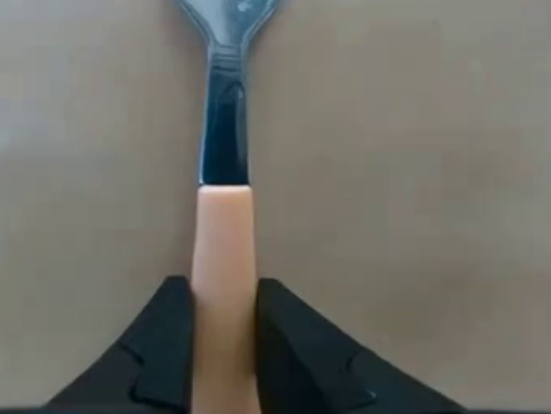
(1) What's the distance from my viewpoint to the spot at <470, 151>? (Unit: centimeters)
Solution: 12
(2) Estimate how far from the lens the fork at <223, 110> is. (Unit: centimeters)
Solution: 10
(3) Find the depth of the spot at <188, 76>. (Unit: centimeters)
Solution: 11
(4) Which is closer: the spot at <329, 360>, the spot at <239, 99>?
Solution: spot at <329, 360>
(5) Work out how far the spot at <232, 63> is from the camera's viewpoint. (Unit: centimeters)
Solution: 10
